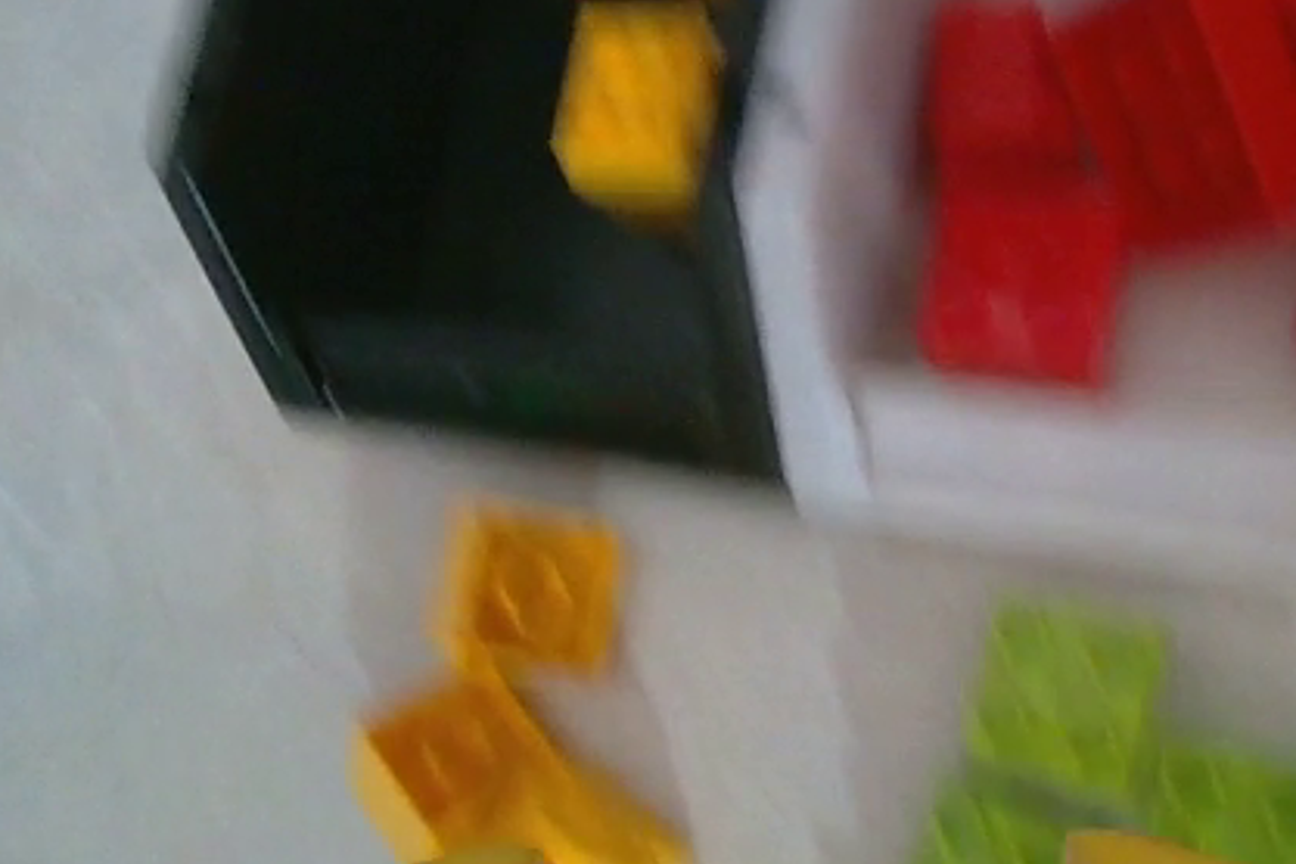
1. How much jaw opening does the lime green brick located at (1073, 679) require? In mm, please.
31
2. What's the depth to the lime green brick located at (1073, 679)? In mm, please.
216
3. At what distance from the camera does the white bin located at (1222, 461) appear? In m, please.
0.191
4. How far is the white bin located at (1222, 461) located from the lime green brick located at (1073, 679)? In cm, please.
4.9
